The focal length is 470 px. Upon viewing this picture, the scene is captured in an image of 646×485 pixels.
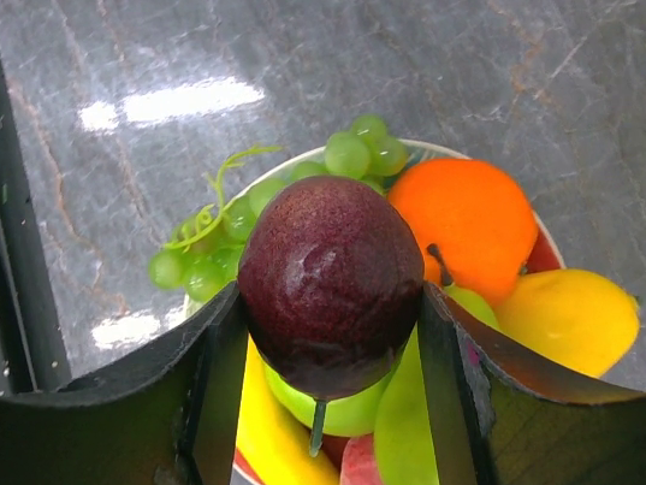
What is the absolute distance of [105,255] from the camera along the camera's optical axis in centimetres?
28.8

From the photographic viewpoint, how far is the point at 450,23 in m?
0.268

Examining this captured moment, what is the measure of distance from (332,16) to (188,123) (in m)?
0.105

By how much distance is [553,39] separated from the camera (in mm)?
266

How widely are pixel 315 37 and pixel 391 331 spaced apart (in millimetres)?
202

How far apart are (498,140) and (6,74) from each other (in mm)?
294

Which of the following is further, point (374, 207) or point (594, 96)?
point (594, 96)

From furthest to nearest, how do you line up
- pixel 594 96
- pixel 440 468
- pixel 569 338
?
pixel 594 96, pixel 569 338, pixel 440 468

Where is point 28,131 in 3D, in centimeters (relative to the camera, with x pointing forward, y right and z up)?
(28.2, -17.5, 6.6)

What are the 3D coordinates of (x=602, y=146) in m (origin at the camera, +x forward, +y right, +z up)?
(0.271, 0.167, 0.057)

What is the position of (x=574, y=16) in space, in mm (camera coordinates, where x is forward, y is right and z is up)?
(265, 148, 133)

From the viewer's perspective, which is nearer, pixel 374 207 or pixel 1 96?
pixel 374 207

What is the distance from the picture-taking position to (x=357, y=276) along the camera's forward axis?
124 mm

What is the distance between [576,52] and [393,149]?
149 mm

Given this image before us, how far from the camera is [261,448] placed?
0.794 feet

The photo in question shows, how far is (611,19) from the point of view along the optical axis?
0.264m

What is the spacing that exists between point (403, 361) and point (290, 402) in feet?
0.201

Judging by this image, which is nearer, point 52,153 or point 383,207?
point 383,207

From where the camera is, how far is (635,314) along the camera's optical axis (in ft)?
0.699

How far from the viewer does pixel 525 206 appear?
20.3cm

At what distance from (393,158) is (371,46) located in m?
0.099

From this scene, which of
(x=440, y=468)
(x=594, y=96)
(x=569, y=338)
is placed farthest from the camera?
(x=594, y=96)

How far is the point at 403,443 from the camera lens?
17.1 cm
